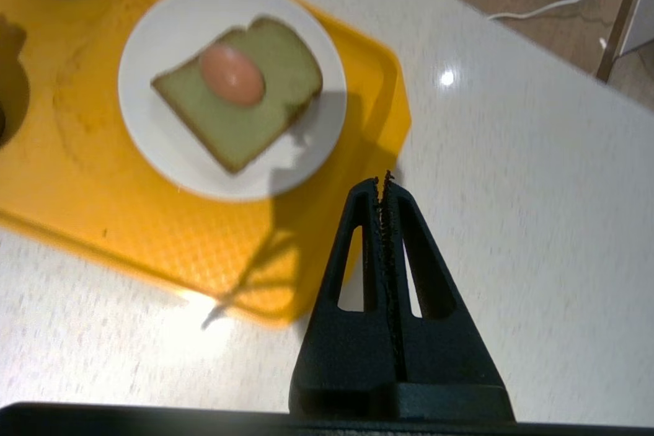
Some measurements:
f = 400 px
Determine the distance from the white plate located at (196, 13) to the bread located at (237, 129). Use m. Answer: 0.113 meters.
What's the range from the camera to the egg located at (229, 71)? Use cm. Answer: 33.4 centimeters.
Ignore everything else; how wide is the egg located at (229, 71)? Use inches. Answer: 1.6 inches.
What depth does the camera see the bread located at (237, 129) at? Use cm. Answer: 35.9 centimeters.
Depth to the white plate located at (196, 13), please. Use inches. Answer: 14.3 inches.
